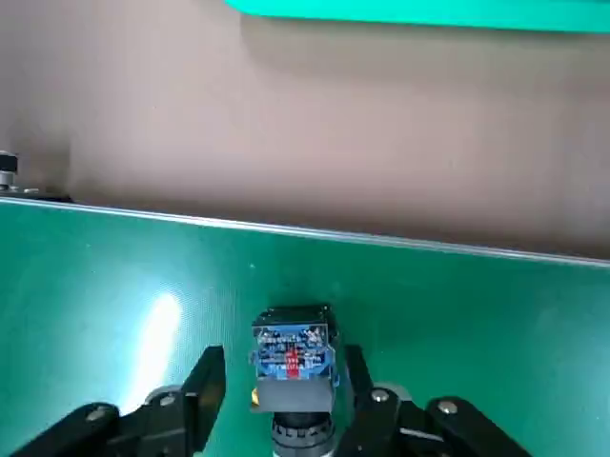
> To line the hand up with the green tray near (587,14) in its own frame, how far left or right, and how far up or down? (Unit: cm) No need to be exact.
15 centimeters to the right, 16 centimeters up.
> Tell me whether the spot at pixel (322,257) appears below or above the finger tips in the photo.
Above.
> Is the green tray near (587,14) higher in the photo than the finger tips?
Yes.
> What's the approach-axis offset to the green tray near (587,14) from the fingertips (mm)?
Roughly 50 millimeters.
